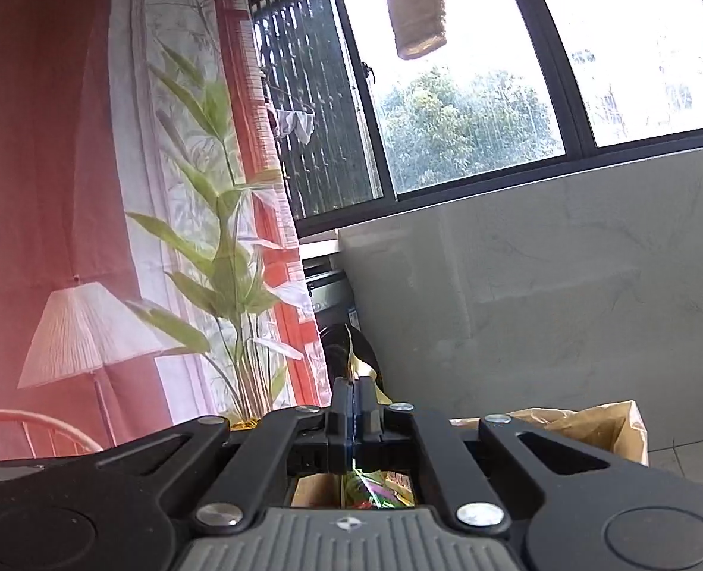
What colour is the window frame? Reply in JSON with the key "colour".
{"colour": "black"}
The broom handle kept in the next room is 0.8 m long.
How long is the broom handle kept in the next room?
0.8 m
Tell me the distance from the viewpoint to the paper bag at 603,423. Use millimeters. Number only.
294
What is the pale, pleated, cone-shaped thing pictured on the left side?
A lampshade
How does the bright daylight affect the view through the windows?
The view outside is overexposed and looks washed out in places.
